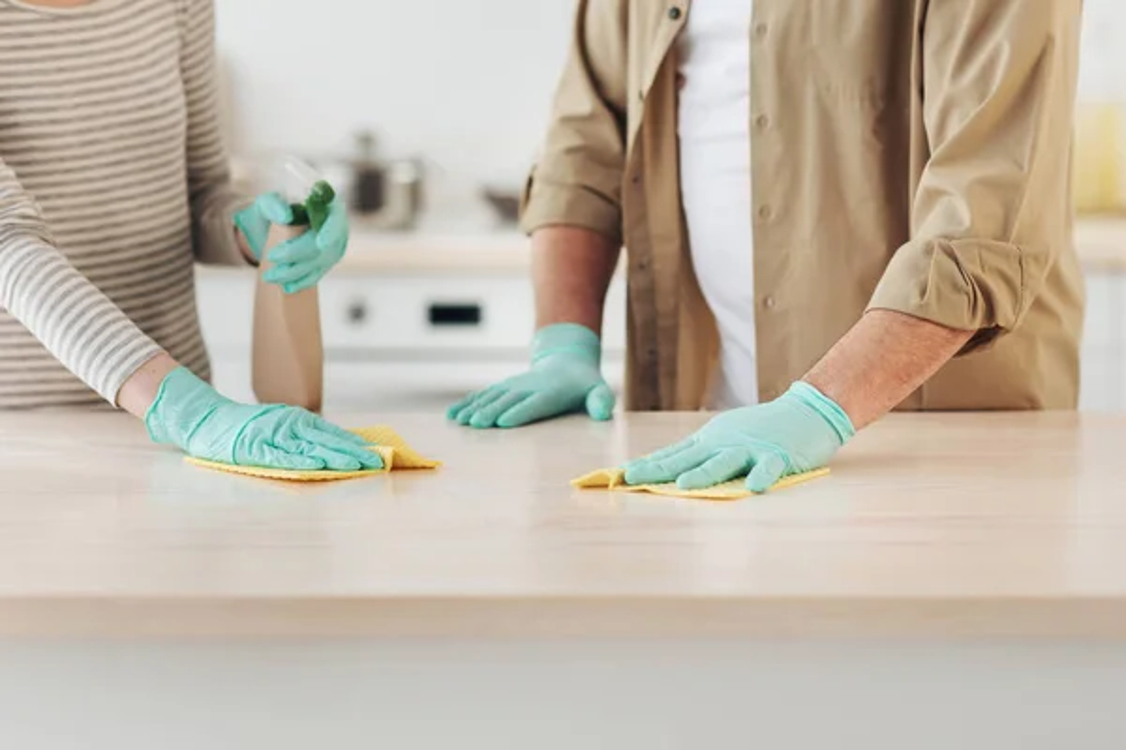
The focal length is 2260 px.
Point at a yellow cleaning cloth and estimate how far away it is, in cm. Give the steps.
Position in the image: (374, 435)
Endpoints: (188, 462), (440, 462)
Size in the image = 440 - 188 = 252 px
True size: about 19.9 cm
Depth = focal length * true size / size in the image = 2260 * 19.9 / 252 = 178.5 cm
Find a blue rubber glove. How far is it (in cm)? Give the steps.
Position in the image: (250, 430)
Endpoints: (149, 407), (381, 462)
Size in the image = sqrt((381 - 149)^2 + (462 - 407)^2) = 238 px
True size: about 19.1 cm
Depth = focal length * true size / size in the image = 2260 * 19.1 / 238 = 181.4 cm
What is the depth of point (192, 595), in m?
1.427
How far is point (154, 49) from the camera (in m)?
2.160
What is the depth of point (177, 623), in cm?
142.9
